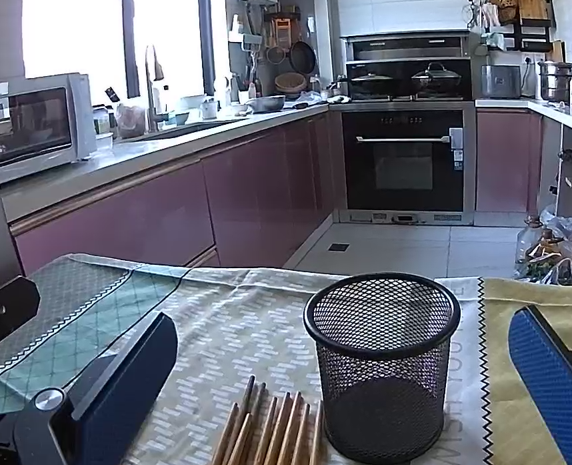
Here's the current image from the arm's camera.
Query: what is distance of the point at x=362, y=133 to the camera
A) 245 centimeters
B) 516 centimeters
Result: A) 245 centimeters
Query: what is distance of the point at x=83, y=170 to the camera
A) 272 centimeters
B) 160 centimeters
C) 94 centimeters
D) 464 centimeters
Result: C) 94 centimeters
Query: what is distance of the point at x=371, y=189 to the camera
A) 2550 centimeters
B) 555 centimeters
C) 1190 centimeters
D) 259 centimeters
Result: D) 259 centimeters
